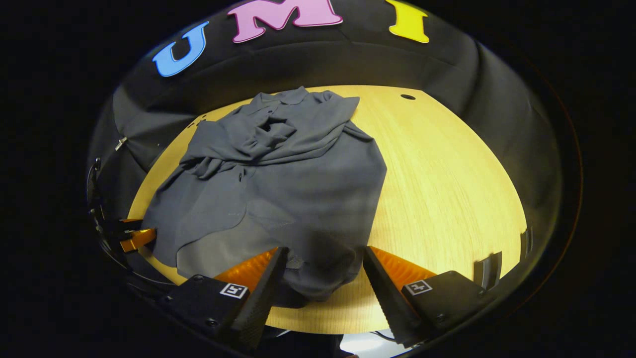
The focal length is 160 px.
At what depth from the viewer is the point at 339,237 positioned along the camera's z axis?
16.8 centimetres

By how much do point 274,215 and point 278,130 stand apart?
0.17m

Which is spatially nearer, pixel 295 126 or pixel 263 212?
pixel 263 212

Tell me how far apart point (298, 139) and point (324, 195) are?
124mm

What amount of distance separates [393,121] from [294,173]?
0.879 feet

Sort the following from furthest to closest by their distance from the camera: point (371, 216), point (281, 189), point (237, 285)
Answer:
1. point (281, 189)
2. point (371, 216)
3. point (237, 285)

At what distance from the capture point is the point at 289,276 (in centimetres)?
14.3

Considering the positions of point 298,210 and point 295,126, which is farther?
point 295,126

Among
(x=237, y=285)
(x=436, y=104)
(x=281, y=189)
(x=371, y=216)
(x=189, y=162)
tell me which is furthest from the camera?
(x=436, y=104)

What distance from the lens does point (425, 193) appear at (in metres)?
0.19

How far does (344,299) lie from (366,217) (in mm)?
112

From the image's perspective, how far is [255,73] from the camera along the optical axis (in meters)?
0.44

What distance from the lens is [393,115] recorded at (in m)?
0.34

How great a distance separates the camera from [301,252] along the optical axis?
0.16 meters

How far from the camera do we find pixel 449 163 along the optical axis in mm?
219

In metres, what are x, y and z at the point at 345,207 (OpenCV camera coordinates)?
(0.033, 0.034, 0.192)

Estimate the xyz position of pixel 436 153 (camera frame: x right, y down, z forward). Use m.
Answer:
(0.224, -0.064, 0.240)

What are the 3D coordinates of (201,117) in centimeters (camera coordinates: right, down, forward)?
(-60.5, -38.6, 59.1)

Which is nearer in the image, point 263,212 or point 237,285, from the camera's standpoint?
point 237,285

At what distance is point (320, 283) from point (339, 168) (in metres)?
0.18

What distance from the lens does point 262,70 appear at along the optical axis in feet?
1.41

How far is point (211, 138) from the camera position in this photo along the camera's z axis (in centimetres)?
29.8

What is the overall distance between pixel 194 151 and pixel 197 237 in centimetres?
21.2
